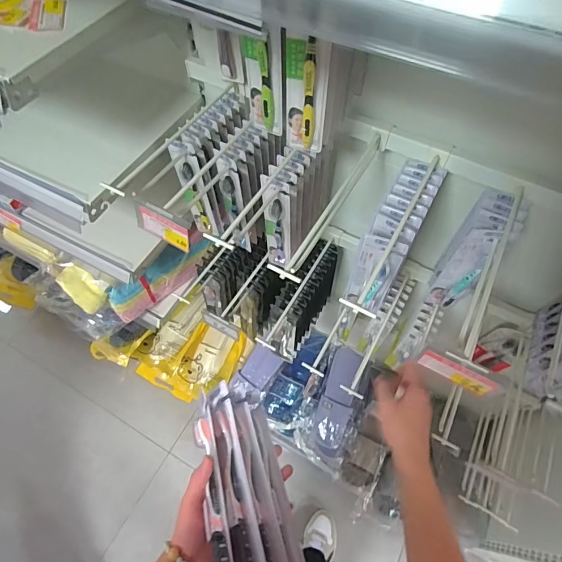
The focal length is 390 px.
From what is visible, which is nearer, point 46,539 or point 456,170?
point 456,170

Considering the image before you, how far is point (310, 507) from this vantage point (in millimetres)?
1320

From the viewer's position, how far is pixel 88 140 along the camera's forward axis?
704 mm

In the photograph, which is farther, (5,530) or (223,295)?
(5,530)

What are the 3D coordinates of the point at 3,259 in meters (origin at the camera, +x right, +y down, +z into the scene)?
(-1.026, -0.081, 1.411)

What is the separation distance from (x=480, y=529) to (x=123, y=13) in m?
1.33

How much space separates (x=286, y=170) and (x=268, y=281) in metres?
0.32

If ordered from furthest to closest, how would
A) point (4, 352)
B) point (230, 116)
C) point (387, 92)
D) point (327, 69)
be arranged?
point (4, 352) → point (230, 116) → point (387, 92) → point (327, 69)

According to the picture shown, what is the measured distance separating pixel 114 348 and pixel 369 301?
3.337 ft

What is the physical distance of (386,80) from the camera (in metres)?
0.51

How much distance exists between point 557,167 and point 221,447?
533 millimetres

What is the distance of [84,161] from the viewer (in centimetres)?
72.5

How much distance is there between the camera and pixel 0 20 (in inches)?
18.00

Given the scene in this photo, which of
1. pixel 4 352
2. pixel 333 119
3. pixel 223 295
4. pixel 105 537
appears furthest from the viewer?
pixel 4 352

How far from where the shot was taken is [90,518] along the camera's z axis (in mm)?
1283

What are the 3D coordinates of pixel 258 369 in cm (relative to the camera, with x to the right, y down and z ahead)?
(-7.4, 29.0, 126.3)

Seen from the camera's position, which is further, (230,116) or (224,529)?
(230,116)

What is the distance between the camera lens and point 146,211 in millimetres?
461

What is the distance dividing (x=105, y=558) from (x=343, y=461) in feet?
2.67

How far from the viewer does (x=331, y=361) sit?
1267mm

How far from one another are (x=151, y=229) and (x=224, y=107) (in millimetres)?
251

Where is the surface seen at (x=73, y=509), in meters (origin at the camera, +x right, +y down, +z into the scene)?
(-0.703, 0.774, 1.301)

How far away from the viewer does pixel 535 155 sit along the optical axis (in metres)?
0.48
